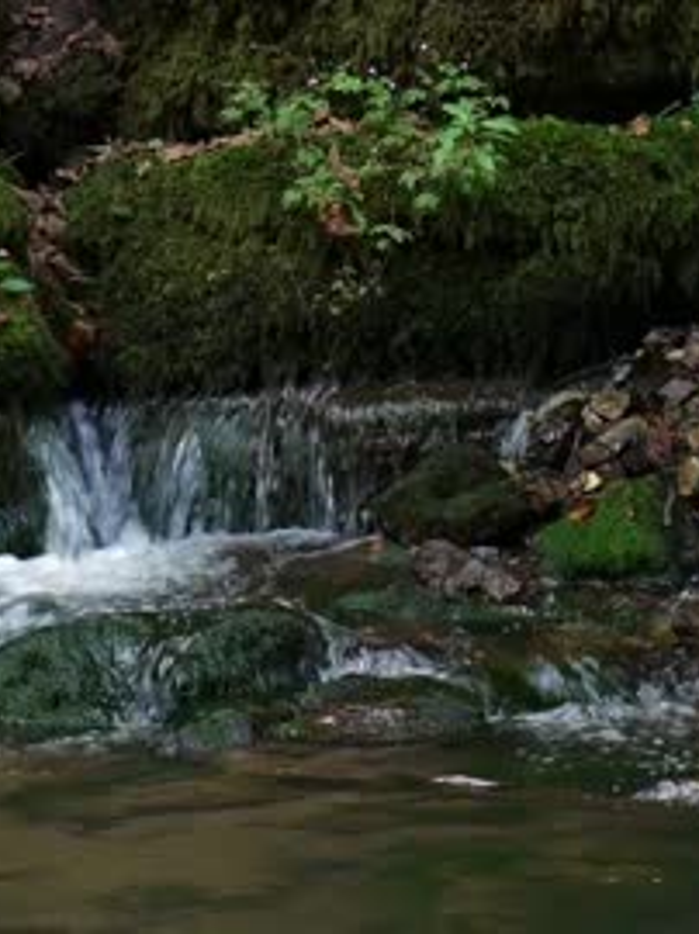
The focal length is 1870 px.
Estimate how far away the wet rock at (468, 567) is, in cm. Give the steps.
Opposite edges: (413, 557), (525, 588)
Real size ≈ 42.0 cm
Apparent size = √((525 − 413)² + (588 − 557)²) = 116 px
Depth = focal length × real size ÷ apparent size = 1870 × 42.0 ÷ 116 = 677.1 cm
